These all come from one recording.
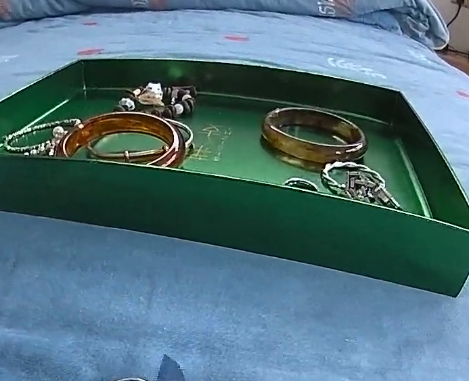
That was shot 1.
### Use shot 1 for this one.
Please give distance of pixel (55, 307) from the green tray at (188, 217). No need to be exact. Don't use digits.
Seven centimetres.

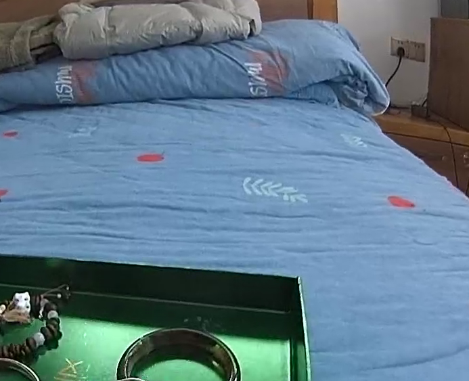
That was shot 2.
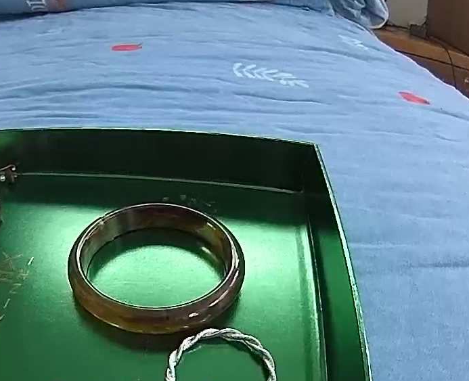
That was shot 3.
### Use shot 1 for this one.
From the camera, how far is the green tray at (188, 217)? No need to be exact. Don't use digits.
Eighteen centimetres.

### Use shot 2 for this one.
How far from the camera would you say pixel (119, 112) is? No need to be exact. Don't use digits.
One hundred three centimetres.

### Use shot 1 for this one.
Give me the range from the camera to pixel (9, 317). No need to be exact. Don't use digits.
Fourteen centimetres.

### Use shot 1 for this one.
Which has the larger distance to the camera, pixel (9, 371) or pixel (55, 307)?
Pixel (55, 307).

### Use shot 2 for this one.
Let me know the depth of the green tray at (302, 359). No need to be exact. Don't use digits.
Twenty-three centimetres.

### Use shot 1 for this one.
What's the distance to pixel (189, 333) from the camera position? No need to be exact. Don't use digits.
Fourteen centimetres.

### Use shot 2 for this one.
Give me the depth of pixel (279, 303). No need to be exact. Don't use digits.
Thirty-one centimetres.

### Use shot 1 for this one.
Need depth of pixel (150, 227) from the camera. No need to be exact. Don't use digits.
Nineteen centimetres.

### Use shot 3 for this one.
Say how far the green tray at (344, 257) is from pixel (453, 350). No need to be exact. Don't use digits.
Seven centimetres.

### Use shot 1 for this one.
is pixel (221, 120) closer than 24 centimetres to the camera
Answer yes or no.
No.

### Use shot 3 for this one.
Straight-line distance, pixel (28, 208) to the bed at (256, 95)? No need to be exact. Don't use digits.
Twenty-six centimetres.

